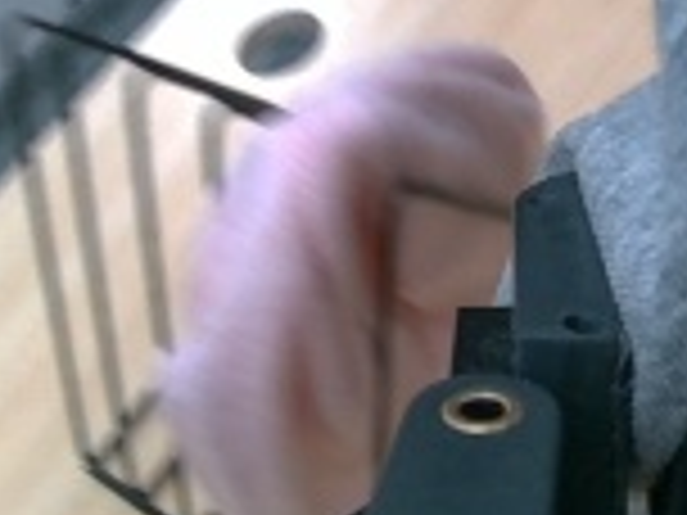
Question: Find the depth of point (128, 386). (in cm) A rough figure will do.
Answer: Roughly 46 cm.

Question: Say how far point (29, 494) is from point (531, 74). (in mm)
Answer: Straight line: 294 mm.

